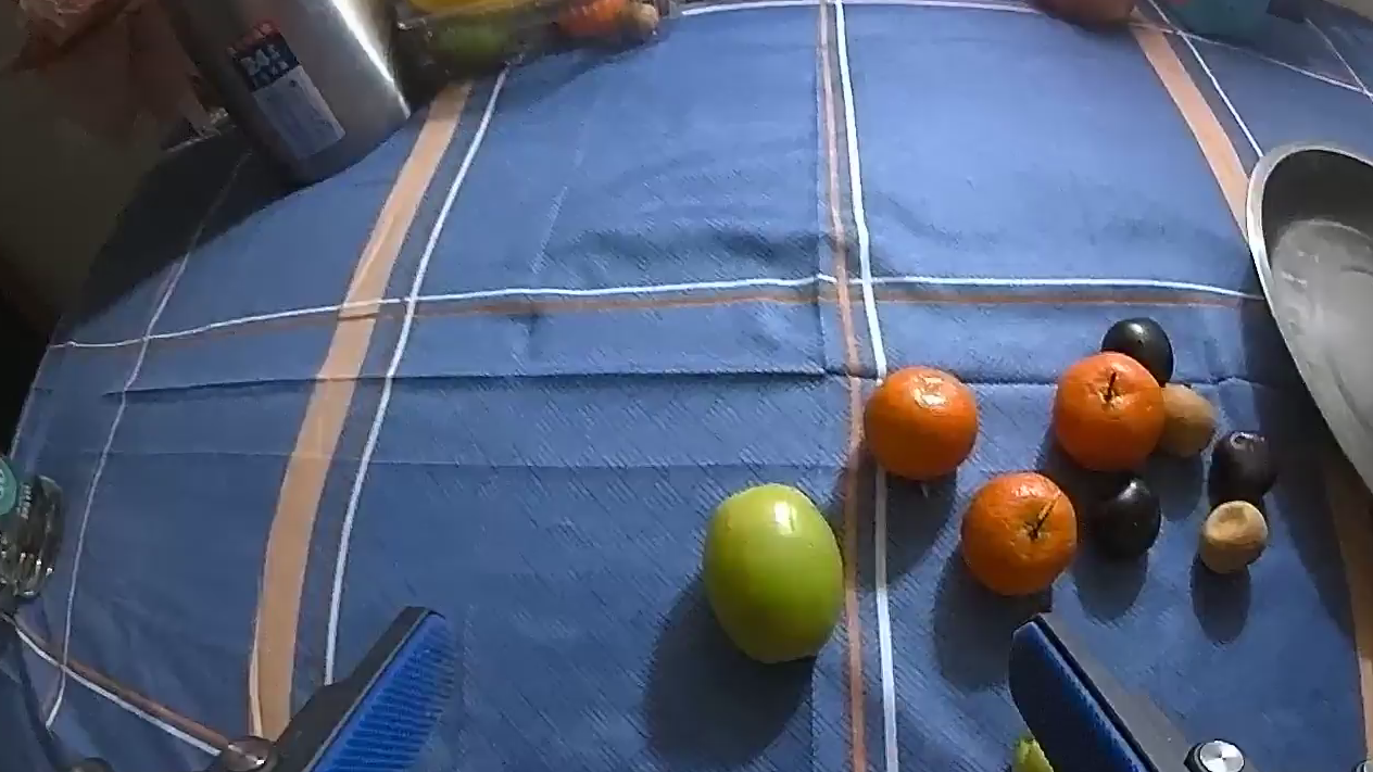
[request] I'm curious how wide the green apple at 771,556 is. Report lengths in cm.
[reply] around 3.8 cm
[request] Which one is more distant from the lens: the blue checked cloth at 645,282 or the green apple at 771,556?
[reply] the blue checked cloth
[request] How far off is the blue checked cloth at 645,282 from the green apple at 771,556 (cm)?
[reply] around 13.7 cm
